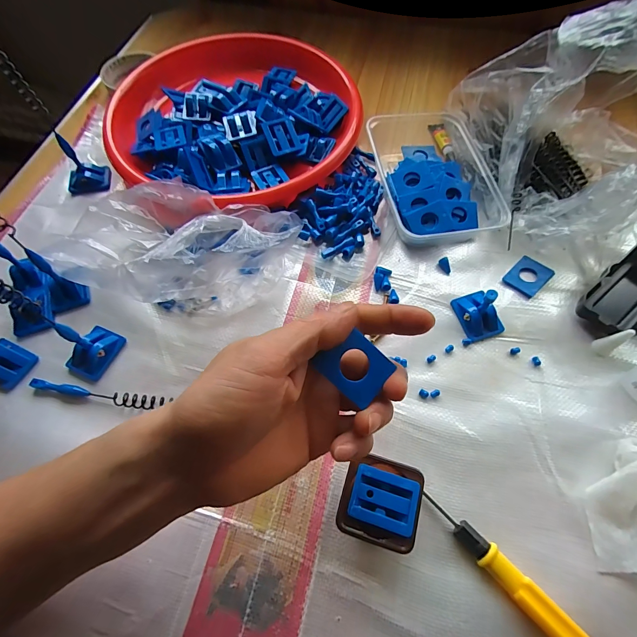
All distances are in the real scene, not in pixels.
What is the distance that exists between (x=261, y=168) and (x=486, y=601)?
0.44 meters

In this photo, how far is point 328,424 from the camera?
20.3 centimetres

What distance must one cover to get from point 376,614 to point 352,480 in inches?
3.38

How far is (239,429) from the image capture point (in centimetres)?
15.0

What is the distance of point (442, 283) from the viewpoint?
13.41 inches

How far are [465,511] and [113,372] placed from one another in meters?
0.32

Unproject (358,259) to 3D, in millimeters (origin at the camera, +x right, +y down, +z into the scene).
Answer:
(42, -62, 358)

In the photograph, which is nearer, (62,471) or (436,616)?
(62,471)

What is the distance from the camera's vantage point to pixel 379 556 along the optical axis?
0.805ft

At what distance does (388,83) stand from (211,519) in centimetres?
57.0

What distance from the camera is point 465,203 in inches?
14.36

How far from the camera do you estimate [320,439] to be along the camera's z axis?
0.20 m

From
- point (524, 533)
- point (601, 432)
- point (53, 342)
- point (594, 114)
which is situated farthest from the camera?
point (594, 114)

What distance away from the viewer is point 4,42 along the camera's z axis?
2.761ft

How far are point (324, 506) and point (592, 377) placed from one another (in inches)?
10.03

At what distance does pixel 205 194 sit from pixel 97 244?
0.11m

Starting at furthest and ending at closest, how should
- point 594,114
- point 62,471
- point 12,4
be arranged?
1. point 12,4
2. point 594,114
3. point 62,471

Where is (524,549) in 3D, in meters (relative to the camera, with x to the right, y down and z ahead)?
(0.148, 0.166, 0.245)

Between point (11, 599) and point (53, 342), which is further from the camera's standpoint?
point (53, 342)

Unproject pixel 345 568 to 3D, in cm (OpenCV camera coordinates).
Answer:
(1.9, 17.7, 24.2)

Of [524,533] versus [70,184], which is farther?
[70,184]

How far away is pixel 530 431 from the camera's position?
278 mm

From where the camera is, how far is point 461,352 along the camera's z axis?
311mm
